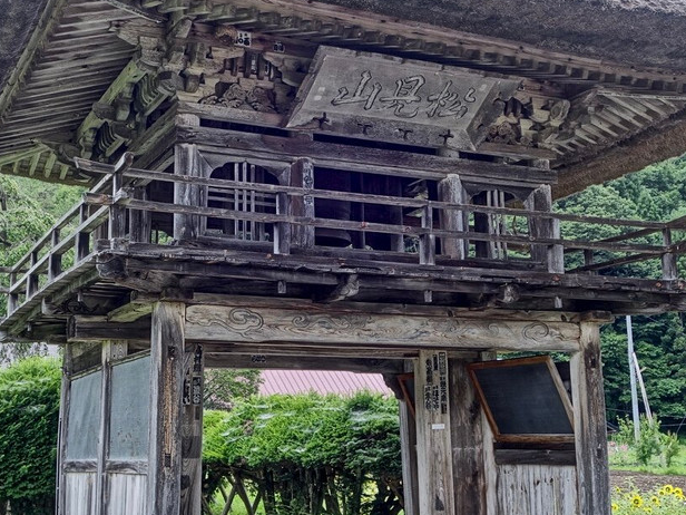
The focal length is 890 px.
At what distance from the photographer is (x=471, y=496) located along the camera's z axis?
11.3 meters

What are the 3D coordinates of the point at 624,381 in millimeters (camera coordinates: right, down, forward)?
(17675, 7795, 56788)

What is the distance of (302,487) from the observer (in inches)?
654

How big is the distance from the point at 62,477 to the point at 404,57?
6915 mm

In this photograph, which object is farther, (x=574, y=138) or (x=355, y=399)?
(x=355, y=399)

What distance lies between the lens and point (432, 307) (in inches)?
376

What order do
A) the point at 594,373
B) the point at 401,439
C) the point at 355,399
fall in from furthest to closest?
the point at 355,399
the point at 401,439
the point at 594,373

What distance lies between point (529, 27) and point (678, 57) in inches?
75.1

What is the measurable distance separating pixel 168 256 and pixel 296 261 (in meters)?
1.18

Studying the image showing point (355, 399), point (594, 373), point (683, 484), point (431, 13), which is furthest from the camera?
point (683, 484)

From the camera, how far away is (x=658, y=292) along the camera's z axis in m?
9.94

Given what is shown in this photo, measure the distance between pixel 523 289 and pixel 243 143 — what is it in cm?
328

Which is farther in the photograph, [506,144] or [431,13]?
[506,144]

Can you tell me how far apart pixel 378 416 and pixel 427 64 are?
7.02 m

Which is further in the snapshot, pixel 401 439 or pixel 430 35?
pixel 401 439

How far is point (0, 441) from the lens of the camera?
43.4ft

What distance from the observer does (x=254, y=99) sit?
30.9 ft

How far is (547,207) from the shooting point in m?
10.8

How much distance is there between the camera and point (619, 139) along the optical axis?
12.0 metres

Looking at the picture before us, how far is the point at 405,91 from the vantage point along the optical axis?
9.80 metres

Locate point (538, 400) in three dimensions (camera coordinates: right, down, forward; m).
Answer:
(2.31, 1.69, 10.66)

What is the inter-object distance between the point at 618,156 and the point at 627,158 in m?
0.15

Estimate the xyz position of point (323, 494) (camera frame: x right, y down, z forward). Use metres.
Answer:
(-0.35, 4.26, 16.17)
